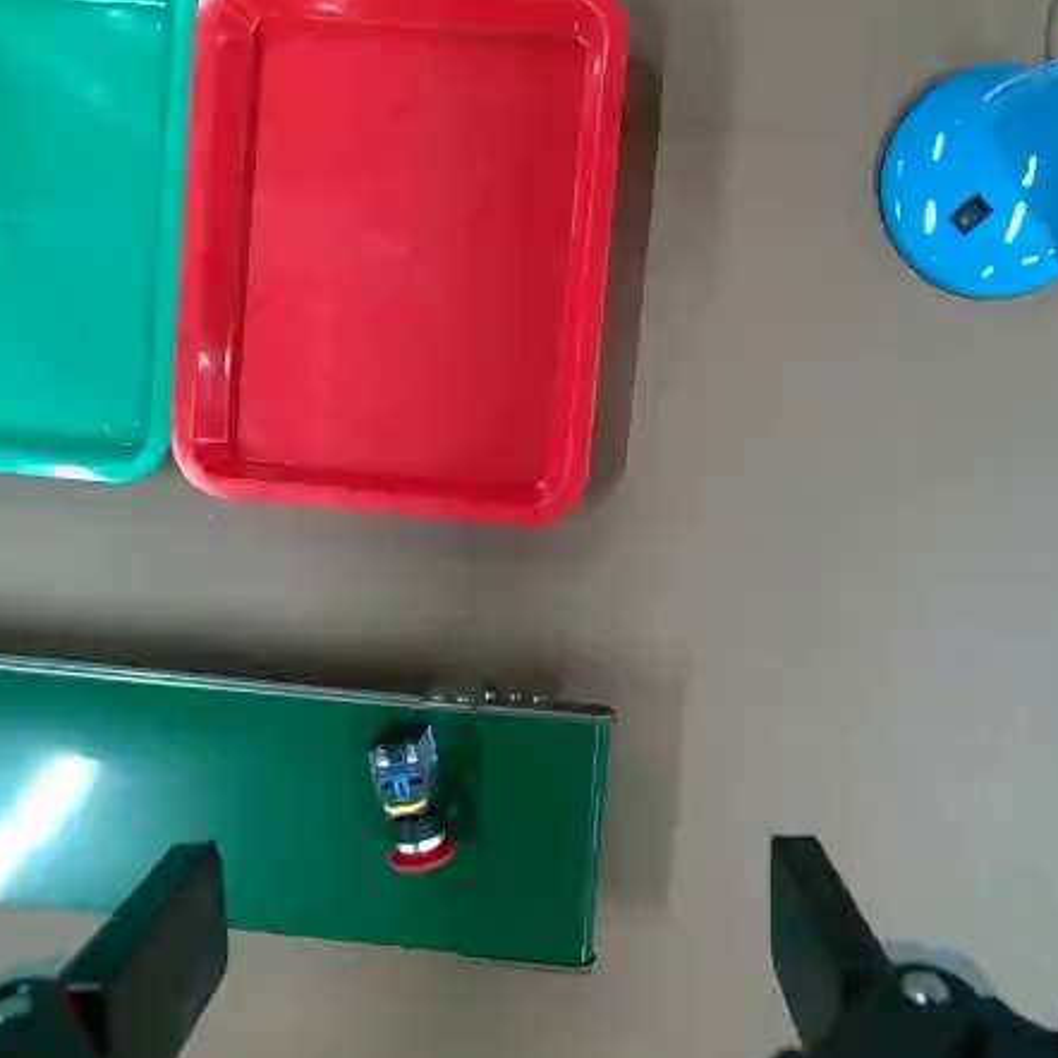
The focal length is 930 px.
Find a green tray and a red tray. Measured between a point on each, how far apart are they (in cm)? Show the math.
Green tray: pixel (8, 779), depth ≈ 56.8 cm
Red tray: pixel (405, 132), depth ≈ 58.8 cm
Difference across the image ≈ 47.4 cm
Depth difference = 58.8 - 56.8 = 2.0 cm
Straight-line distance = sqrt(difference across the image^2 + depth difference^2) = sqrt(47.4^2 + 2.0^2) = 47.4 cm
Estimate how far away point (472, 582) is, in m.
0.611
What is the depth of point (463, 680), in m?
0.616
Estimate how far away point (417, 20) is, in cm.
57.7
